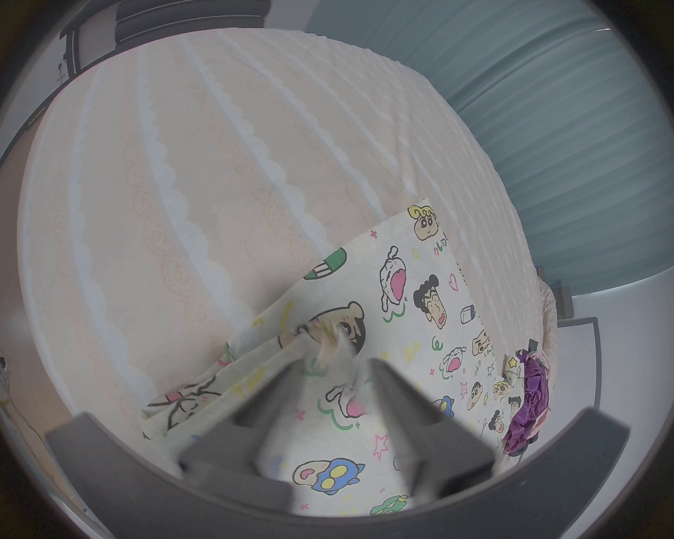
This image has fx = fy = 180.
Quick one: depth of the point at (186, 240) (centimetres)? roughly 9.3 cm
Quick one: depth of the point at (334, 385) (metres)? roughly 0.108 m
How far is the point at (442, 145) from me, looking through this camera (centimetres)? roughly 33.6 cm
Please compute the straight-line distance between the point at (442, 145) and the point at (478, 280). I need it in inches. roughly 12.5 in
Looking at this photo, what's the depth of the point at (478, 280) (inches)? roughly 10.2 in
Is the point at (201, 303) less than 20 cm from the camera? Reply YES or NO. YES
